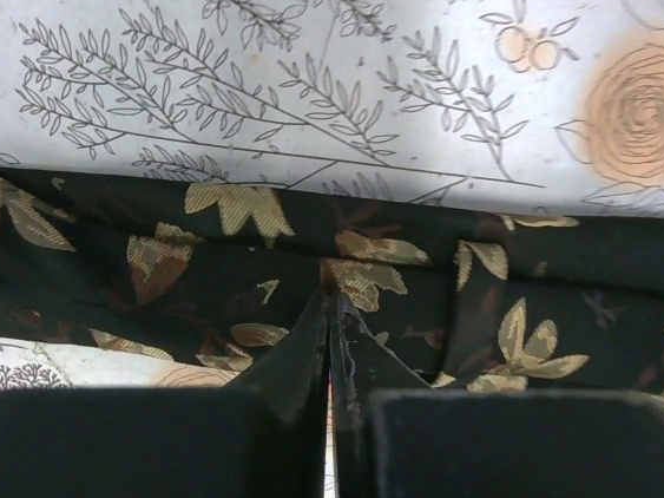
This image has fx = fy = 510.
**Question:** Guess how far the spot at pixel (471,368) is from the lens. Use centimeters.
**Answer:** Around 16.1 cm

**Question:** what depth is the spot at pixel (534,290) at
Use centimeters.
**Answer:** Around 15.7 cm

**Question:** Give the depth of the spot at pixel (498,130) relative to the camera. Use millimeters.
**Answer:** Around 150 mm

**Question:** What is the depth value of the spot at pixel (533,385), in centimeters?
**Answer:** Around 16.7 cm

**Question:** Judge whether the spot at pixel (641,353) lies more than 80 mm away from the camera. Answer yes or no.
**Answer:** Yes

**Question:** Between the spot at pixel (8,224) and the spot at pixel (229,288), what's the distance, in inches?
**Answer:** Around 2.6 in

